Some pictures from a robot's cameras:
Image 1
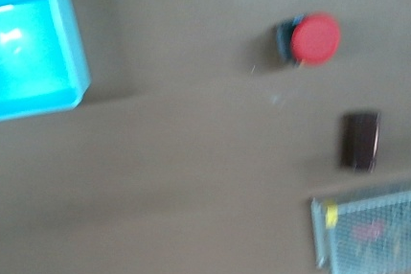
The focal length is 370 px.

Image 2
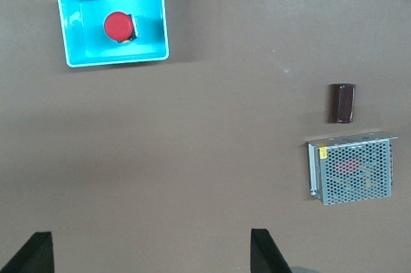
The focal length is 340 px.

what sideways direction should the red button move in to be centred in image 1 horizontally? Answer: Left
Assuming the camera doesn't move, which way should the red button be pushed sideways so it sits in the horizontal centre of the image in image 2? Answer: Right
